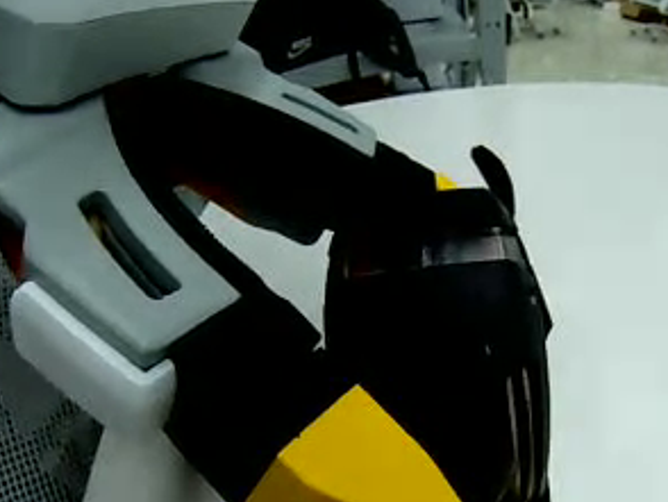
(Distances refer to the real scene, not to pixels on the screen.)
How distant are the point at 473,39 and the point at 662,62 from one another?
2.30 metres

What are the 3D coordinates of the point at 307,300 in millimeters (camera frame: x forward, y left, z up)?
(244, 13, -25)

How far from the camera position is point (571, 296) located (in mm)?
193

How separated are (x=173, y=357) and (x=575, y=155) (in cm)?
30.8

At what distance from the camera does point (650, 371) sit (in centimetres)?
14.8

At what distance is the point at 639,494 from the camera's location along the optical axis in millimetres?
112

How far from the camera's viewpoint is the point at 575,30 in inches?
126.12

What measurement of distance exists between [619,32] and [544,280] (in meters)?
3.95

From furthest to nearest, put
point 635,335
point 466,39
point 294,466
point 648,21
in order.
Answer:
point 648,21
point 466,39
point 635,335
point 294,466

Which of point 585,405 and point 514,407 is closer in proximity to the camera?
point 514,407

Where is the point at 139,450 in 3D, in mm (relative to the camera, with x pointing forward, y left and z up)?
(183, 88, -77)

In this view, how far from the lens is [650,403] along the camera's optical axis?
137 millimetres

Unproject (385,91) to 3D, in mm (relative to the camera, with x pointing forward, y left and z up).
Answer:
(1092, -99, 375)

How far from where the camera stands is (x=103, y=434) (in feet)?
0.65

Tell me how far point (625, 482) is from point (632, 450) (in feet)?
0.04

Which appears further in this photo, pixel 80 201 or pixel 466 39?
pixel 466 39

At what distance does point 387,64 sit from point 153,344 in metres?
1.07

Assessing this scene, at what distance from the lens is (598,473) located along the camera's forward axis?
0.12 metres

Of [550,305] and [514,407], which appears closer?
[514,407]

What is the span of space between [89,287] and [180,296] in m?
0.02

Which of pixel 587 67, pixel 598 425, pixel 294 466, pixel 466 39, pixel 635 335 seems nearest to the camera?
pixel 294 466

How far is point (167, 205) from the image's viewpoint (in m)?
0.10

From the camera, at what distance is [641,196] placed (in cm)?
24.4
